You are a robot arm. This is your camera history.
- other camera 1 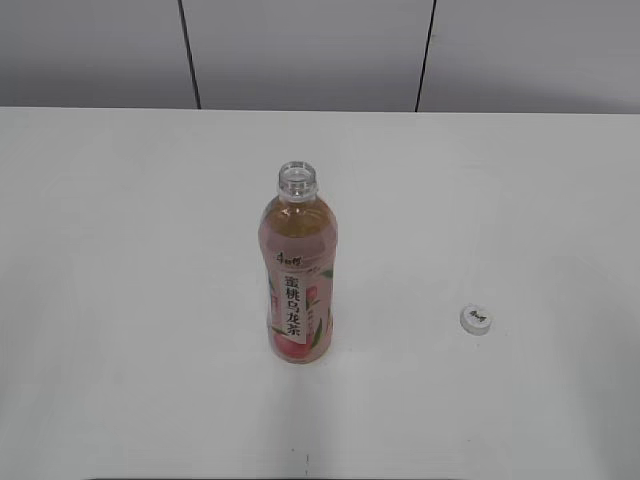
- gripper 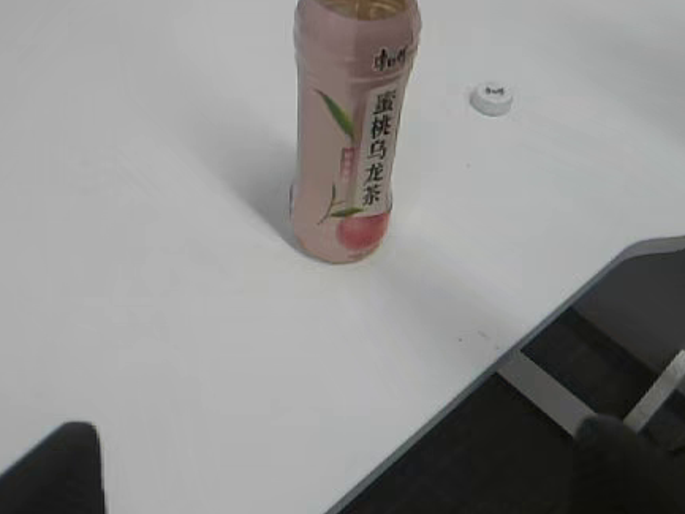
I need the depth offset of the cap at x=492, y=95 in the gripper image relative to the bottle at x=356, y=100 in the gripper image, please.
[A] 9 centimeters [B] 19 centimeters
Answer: B
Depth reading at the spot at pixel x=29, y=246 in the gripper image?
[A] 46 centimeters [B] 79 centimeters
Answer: A
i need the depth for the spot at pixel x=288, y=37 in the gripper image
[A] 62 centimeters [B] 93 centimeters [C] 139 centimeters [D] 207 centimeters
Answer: A
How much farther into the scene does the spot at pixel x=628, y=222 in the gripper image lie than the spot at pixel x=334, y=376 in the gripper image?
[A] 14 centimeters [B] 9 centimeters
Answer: B
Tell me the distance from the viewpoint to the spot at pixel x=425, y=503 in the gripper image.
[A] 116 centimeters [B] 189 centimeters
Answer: A
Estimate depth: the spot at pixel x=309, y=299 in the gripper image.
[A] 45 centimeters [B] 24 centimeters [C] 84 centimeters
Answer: A
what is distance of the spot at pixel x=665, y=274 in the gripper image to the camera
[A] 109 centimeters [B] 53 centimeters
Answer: A
